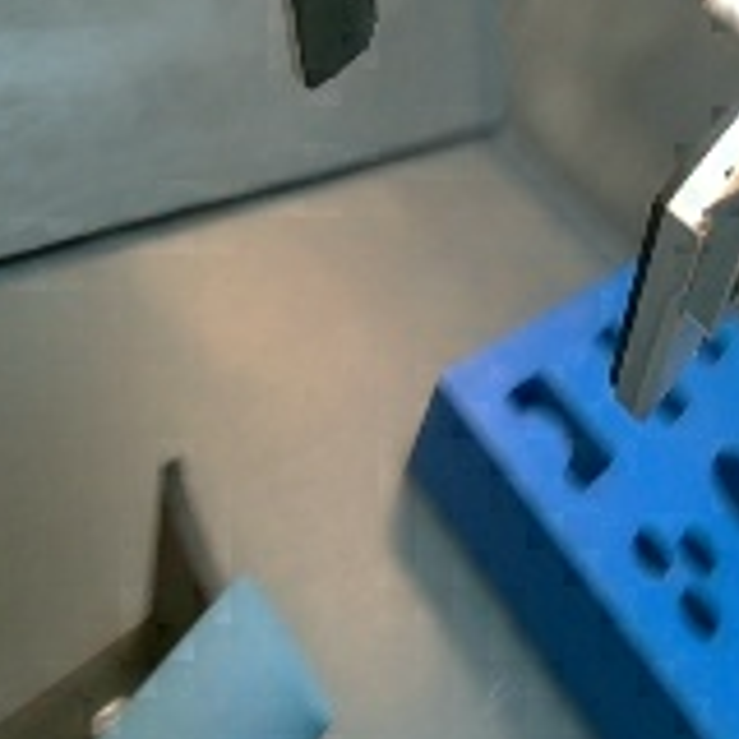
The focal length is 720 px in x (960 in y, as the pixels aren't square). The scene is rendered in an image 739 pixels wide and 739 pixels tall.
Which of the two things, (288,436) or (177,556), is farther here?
(288,436)

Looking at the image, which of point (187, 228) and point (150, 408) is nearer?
point (150, 408)

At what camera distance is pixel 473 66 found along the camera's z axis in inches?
22.99

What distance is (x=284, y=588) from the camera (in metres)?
0.312

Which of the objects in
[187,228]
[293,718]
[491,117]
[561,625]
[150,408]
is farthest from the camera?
[491,117]

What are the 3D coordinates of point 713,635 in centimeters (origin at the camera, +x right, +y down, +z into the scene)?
(14.7, 8.5, 29.8)

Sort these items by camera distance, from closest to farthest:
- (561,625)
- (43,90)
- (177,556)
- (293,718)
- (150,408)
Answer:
(293,718), (177,556), (561,625), (150,408), (43,90)

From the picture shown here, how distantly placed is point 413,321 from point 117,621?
8.41 inches

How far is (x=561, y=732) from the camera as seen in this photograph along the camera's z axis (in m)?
0.309

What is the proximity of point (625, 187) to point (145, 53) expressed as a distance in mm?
355

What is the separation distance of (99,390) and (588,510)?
22.5cm

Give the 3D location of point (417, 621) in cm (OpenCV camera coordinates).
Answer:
(2.2, 8.3, 32.1)

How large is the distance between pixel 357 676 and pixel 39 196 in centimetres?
23.7

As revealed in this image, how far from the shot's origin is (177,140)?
0.419m

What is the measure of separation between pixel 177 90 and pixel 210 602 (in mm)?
262

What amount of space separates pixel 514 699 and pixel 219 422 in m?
0.165

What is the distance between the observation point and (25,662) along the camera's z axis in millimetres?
269

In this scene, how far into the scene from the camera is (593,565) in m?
0.297

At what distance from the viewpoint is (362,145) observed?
506 millimetres

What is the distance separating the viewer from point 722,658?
289 mm

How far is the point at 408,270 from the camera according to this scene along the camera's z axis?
18.09 inches

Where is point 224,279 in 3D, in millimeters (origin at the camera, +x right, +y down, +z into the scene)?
(-79, -38, 406)

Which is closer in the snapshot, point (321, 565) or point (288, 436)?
point (321, 565)
